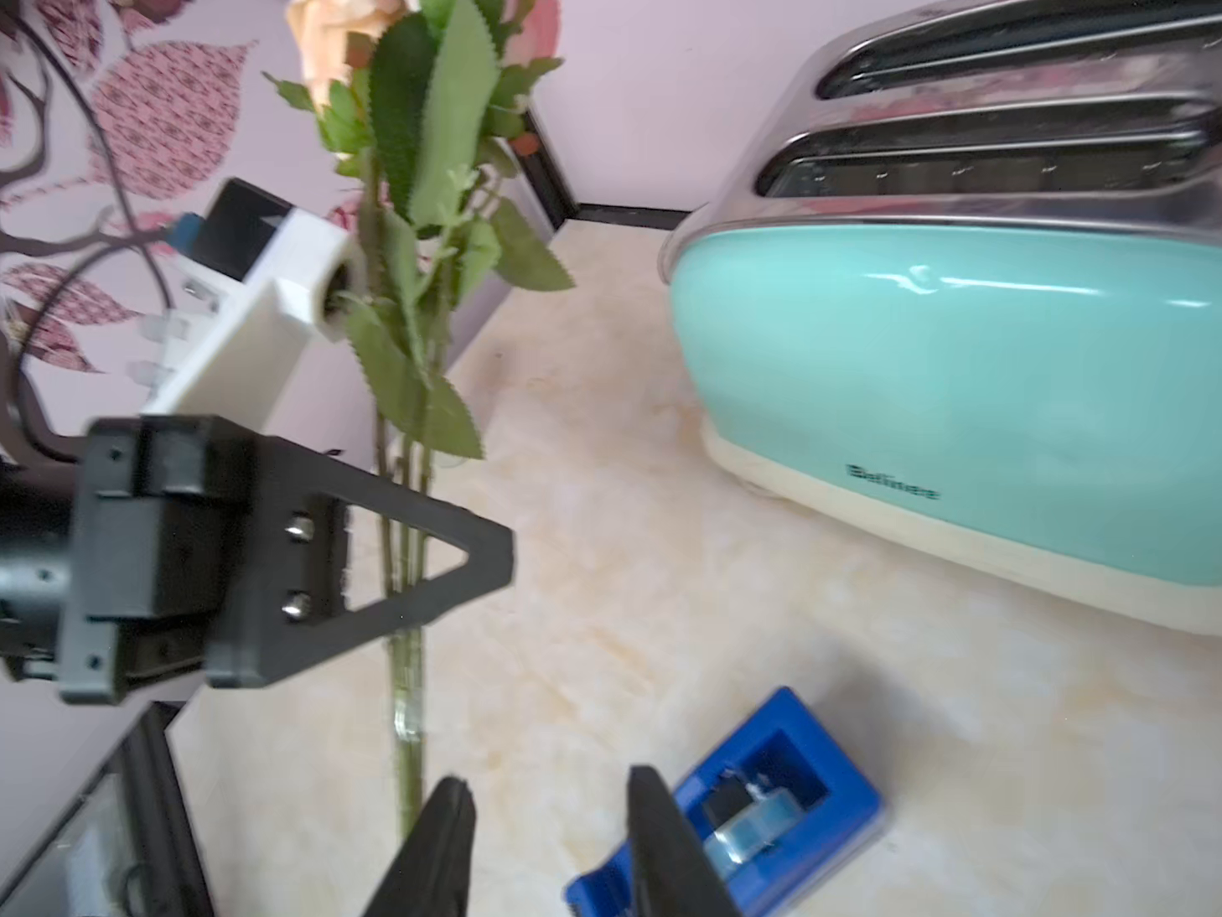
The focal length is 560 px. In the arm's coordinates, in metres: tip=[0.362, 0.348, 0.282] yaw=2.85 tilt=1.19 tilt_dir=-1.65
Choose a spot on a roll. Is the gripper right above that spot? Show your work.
Roll: pixel (752, 827)
Where the gripper would land: (784, 910)
Offset right in the picture ~ -0.001 m
Offset up in the picture ~ 0.025 m
Picture right, in the arm's axes = (cos(yaw), sin(yaw)) = (cos(2.85), sin(2.85)) = (-0.958, 0.287)
Picture up, in the arm's axes = (-sin(yaw), cos(yaw)) = (-0.287, -0.958)
Move = offset right * picture right + offset up * picture up = -0.001 * (-0.958, 0.287) + 0.025 * (-0.287, -0.958) = (-0.006, -0.024) m
Target = tip + move = (0.362, 0.348) + (-0.006, -0.024) = (0.356, 0.324) m
Length of the move = sqrt((-0.006)**2 + (-0.024)**2) = 0.025 m
Lined up (within 0.02 m)? 0.025 >= 0.02, so no
